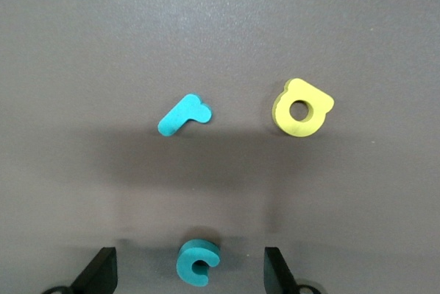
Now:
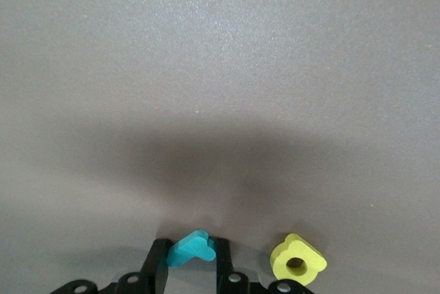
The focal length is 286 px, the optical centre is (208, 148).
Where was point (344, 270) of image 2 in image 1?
[355, 112]
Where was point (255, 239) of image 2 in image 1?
[252, 92]
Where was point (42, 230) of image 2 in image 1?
[25, 126]
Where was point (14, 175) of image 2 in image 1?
out of view
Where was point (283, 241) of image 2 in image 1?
[283, 88]
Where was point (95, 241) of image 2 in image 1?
[83, 128]
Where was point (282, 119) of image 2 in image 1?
out of view
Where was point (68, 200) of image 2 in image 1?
[46, 85]
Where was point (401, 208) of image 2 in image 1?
[405, 25]
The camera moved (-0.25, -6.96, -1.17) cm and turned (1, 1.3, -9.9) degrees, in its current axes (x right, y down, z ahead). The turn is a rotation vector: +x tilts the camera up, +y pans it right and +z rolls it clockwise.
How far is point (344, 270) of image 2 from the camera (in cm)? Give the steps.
Same point in image 1: (355, 112)
Lens distortion: small
Corrected for the turn = (355, 112) rotated by (-1, -1.3, 9.9) degrees = (350, 142)
Parallax in y = 142 - 270 = -128 px
Pixels from centre = 142 - 148 = -6 px
Depth = (focal length × move down - pixels from centre × move ahead) / parallax = (286 × (-6.96) - (-6) × (-1.17)) / (-128) = (-1990.56 - 7.02) / (-128) = -1997.58 / (-128) = 15.6 cm
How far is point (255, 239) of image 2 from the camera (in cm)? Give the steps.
Same point in image 1: (252, 92)
Lens distortion: small
Corrected for the turn = (252, 92) rotated by (-1, -1.3, 9.9) degrees = (254, 105)
Parallax in y = 105 - 239 = -134 px
Pixels from centre = 105 - 148 = -43 px
Depth = (focal length × move down - pixels from centre × move ahead) / parallax = (286 × (-6.96) - (-43) × (-1.17)) / (-134) = (-1990.56 - 50.31) / (-134) = -2040.87 / (-134) = 15.2 cm
